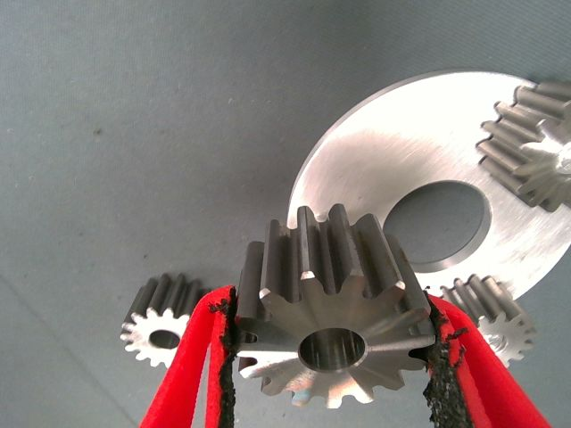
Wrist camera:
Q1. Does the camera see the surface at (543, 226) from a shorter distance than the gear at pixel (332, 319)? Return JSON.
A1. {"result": false}

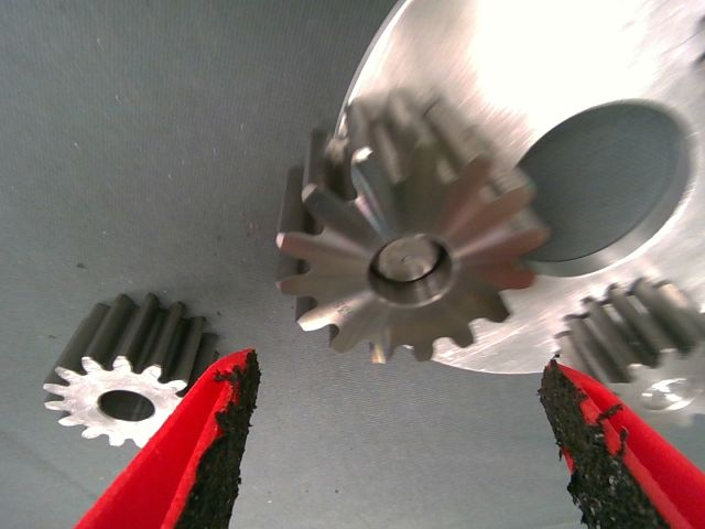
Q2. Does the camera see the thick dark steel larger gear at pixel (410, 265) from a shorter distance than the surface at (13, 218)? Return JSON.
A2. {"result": true}

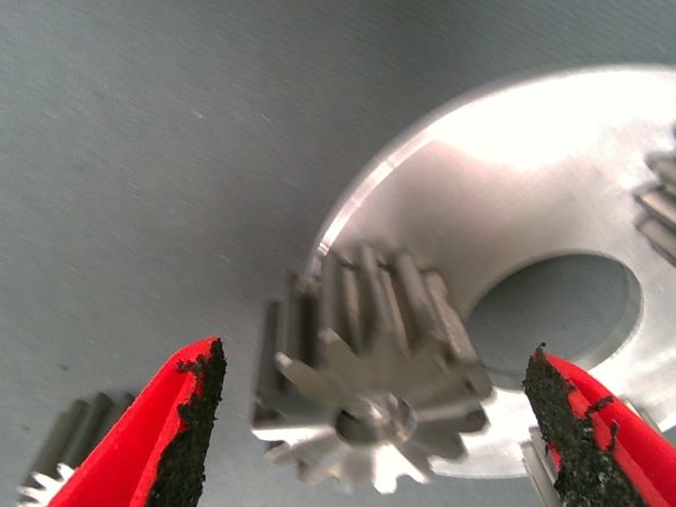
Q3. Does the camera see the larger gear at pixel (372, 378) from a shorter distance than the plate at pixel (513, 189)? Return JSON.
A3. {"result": true}

